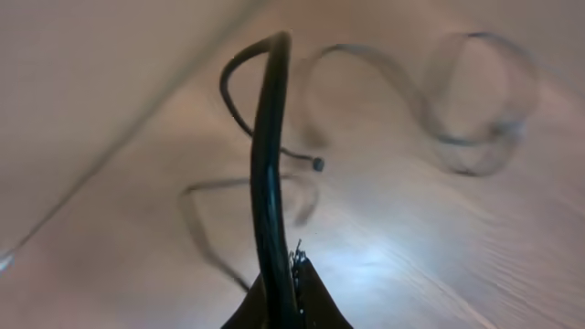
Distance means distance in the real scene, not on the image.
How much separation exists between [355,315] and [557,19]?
0.499m

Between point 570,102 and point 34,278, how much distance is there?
0.814 metres

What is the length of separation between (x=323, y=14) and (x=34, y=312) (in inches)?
22.19

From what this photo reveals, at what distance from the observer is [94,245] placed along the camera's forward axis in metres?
0.370

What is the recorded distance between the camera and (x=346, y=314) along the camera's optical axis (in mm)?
382

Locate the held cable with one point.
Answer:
(267, 164)

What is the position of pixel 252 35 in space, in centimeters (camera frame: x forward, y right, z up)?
(45.7, -6.3, 20.1)

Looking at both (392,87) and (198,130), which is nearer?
(198,130)

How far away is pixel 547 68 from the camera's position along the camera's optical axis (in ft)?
1.536

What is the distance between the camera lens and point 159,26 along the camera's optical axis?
13.93 inches

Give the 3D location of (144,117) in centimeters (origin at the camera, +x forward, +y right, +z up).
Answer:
(41.0, -20.6, 6.6)

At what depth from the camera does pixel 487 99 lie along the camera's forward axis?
1.553 feet

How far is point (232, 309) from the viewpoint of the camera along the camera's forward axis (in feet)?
1.214

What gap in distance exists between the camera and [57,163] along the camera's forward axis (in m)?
0.336

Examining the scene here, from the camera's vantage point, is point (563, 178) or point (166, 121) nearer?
point (166, 121)

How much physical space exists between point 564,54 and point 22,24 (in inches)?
25.93

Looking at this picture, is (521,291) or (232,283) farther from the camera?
(521,291)

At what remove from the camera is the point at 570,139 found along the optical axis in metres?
0.473
